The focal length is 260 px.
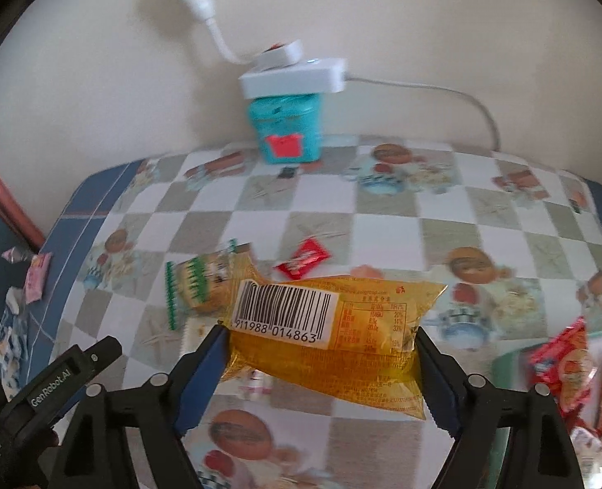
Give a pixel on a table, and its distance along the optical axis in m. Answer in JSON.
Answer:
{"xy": [269, 222], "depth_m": 0.264}

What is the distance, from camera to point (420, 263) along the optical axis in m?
0.208

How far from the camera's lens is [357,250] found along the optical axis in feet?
0.743

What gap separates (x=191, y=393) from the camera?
0.069m

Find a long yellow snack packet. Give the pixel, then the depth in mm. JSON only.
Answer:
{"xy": [330, 337], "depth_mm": 92}

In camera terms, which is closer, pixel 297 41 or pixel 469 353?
pixel 469 353

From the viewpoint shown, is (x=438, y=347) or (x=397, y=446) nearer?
(x=397, y=446)

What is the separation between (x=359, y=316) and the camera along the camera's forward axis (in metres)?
0.095

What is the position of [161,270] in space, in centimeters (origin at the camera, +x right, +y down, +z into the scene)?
(-15.5, 2.7, 25.1)

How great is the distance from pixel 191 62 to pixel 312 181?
25.6 centimetres

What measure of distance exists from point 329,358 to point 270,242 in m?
0.169

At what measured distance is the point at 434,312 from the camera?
0.180 meters

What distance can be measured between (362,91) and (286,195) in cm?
17.4

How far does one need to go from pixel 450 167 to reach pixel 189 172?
1.209ft

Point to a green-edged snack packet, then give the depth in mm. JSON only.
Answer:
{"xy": [194, 285], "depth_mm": 207}

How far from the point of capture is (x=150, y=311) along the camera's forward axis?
0.222 metres

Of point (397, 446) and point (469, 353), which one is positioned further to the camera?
point (469, 353)

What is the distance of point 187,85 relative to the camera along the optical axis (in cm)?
30.3

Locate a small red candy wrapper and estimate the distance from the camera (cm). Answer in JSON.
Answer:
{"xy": [304, 257], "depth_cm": 21.2}

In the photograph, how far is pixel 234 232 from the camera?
0.866ft

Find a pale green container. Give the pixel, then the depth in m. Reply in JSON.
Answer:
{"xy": [504, 363], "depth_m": 0.128}

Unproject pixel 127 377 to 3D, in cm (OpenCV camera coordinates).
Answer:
(-17.4, 12.7, 18.2)

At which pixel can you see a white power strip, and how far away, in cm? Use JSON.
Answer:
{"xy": [294, 76], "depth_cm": 22.7}
